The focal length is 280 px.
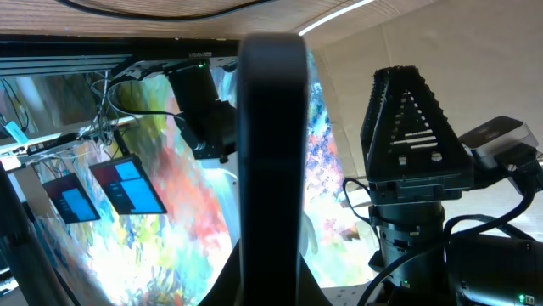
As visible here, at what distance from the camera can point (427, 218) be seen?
0.773 ft

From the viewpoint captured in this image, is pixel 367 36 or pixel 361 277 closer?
pixel 367 36

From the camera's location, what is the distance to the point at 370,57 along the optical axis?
79.5cm

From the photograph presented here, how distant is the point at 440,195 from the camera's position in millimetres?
200

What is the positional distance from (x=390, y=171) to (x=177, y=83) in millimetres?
309

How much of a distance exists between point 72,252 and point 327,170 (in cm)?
316.8

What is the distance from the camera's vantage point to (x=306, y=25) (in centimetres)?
49.7

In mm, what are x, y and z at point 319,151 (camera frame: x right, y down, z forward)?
(171, -7, 1003)

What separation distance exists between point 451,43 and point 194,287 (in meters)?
1.856

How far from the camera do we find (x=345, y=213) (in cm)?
101.3

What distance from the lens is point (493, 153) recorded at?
0.220 metres

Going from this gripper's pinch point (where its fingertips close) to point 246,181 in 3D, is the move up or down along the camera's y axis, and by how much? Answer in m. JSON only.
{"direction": "up", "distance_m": 0.028}

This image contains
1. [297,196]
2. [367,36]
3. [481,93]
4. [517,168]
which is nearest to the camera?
[297,196]

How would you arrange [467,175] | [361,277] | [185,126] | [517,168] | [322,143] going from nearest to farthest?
[467,175] → [517,168] → [185,126] → [322,143] → [361,277]

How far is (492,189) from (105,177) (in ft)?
5.841

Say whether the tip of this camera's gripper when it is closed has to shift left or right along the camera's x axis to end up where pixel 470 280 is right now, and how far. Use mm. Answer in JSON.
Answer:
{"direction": "right", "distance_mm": 162}

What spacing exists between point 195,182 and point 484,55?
1.270 meters

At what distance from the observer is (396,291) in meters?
0.271

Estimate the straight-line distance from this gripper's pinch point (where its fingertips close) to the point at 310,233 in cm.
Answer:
109.4

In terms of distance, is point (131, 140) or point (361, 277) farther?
point (131, 140)

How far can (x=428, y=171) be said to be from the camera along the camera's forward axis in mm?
188

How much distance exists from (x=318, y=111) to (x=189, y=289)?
5.055 ft

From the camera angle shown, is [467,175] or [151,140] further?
[151,140]

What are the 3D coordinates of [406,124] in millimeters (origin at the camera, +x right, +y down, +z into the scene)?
(95, -21, 194)

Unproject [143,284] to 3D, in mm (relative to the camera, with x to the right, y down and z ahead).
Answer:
(-1036, 1050, 2204)

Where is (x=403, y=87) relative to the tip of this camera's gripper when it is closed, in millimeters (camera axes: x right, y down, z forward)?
(92, -80, 95)

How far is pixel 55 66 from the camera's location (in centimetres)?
28.7
